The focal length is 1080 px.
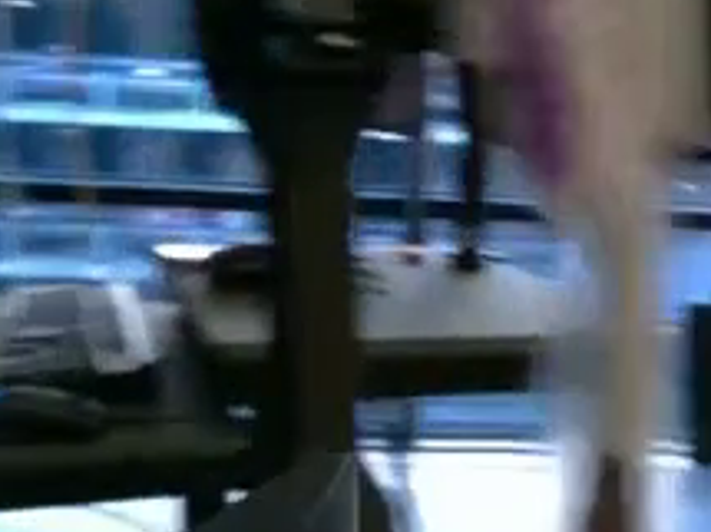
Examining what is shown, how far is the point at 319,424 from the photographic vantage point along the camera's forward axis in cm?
53.1

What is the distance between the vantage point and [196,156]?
3491 millimetres

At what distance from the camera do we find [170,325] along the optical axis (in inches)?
48.88

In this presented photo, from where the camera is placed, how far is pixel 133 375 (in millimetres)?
1047

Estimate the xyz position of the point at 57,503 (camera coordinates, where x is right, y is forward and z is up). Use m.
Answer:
(-0.242, 0.936, -0.200)

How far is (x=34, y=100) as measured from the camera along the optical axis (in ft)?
11.391

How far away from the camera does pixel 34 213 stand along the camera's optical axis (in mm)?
3523

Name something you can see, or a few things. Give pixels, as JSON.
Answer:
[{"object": "blurred hanging packet", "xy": [593, 209]}]

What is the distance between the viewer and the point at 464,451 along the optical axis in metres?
3.772

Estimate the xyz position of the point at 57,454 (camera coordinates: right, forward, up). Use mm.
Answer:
(-240, 931, -157)

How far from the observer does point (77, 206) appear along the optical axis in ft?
11.548
